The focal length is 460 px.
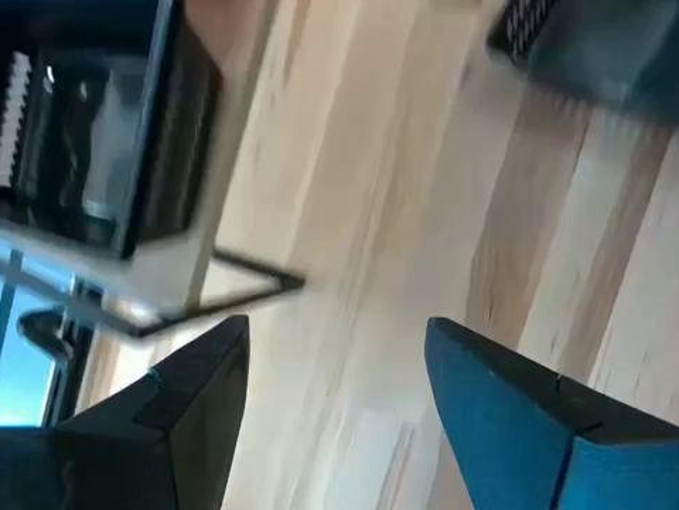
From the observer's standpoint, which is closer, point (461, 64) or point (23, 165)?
point (23, 165)

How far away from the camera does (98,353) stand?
434 millimetres

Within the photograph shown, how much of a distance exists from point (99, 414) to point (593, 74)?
0.344 metres

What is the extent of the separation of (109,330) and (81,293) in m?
0.037

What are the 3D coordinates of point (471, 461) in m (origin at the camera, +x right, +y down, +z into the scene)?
(0.024, 0.038, 0.086)

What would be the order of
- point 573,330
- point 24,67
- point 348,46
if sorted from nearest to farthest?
point 24,67, point 573,330, point 348,46

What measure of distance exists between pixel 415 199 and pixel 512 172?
0.067 m

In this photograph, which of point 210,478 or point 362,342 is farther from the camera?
point 362,342

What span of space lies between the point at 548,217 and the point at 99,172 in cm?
27.9

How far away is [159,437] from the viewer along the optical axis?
0.054 metres

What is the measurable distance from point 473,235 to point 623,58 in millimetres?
142

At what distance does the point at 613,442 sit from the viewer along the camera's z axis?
0.056 m

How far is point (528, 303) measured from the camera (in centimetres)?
31.5

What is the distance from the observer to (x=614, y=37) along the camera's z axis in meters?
0.304

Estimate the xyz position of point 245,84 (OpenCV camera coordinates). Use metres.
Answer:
(-0.047, -0.084, 0.224)

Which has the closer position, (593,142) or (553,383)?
(553,383)

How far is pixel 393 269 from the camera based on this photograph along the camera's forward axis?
344 mm

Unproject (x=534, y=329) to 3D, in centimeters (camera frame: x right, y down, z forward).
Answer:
(12.8, 4.9, 31.3)

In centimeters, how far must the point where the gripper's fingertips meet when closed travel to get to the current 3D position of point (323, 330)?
25.4

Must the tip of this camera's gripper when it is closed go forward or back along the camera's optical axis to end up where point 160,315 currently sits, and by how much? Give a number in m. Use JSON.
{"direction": "forward", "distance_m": 0.111}

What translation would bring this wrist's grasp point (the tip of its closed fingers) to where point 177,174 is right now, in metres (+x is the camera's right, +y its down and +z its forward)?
(-0.074, -0.056, 0.089)

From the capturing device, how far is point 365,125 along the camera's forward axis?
14.01 inches

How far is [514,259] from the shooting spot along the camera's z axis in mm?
319

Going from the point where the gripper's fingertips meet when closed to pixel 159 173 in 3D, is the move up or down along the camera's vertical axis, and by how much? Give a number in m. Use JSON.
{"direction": "up", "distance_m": 0.054}

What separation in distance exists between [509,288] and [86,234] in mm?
260

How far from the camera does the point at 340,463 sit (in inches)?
13.84

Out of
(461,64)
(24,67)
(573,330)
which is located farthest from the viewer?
(461,64)
